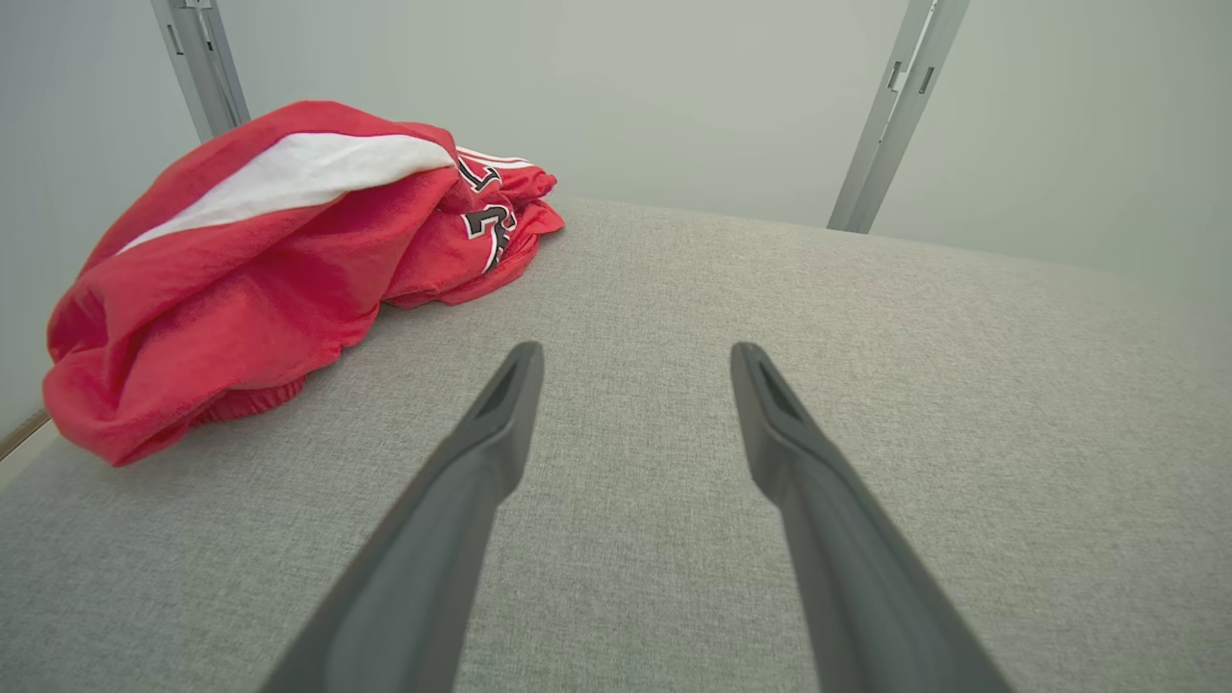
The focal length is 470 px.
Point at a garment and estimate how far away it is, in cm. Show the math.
Position in the image: (259, 269)
Edge pixels: (217, 137), (336, 360)
Size in pixels = √((336 − 217)² + (360 − 137)²) = 253 px
Physical size ≈ 12.0 cm
Distance = focal length × physical size ÷ size in pixels = 470 × 12.0 ÷ 253 = 22.3 cm
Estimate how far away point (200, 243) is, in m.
0.194
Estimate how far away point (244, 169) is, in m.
0.212
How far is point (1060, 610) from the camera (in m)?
0.188
